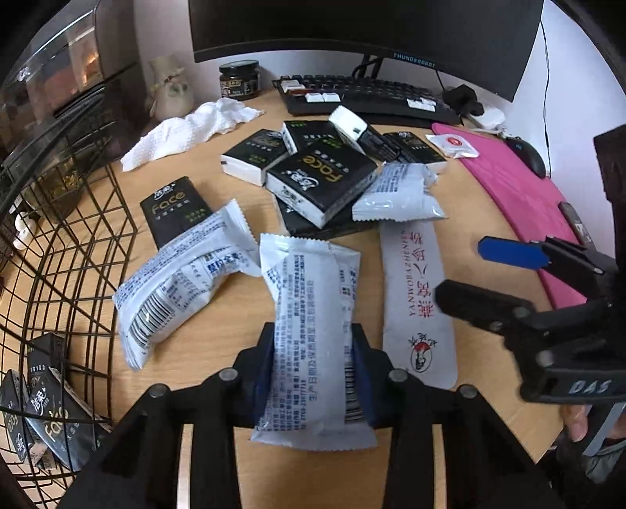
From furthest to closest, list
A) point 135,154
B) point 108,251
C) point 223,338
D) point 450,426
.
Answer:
point 135,154
point 108,251
point 223,338
point 450,426

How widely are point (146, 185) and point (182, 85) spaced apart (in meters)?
0.197

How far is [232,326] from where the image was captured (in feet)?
0.434

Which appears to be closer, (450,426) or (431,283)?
(450,426)

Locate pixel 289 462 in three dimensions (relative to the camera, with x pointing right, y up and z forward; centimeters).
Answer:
(-1.1, -10.3, 9.4)

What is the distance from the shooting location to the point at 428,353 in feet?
0.401

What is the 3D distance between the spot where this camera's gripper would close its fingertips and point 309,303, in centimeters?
2.6

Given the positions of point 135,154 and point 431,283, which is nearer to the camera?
point 431,283

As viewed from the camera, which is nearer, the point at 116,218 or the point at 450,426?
the point at 450,426

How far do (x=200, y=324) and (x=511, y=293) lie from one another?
9.52 inches

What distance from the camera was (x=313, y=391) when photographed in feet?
0.297

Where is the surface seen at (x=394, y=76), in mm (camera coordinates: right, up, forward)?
(167, 373, 340)

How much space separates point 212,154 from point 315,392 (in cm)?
23.9

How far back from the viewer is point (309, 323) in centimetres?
10.6

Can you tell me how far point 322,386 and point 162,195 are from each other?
0.569ft

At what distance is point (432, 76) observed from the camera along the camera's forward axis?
34.1 centimetres

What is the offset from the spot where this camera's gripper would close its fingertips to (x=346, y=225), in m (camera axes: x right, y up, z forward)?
(0.025, 0.061, 0.025)

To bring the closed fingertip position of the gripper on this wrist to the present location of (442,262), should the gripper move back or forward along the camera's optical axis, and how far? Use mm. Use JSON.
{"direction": "forward", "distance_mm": 33}

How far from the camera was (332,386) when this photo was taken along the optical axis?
0.093 meters

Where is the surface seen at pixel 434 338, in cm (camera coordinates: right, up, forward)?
(7.5, -4.4, 12.7)

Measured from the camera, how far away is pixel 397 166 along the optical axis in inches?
6.40

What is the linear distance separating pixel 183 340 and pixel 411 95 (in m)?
0.455

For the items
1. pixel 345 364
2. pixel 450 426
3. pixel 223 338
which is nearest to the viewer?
pixel 450 426

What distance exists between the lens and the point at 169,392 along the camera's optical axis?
0.064 meters

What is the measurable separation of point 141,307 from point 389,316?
0.140 meters

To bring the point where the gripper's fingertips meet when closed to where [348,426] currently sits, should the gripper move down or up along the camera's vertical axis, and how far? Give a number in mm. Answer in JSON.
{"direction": "down", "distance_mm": 35}

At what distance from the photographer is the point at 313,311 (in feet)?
0.358
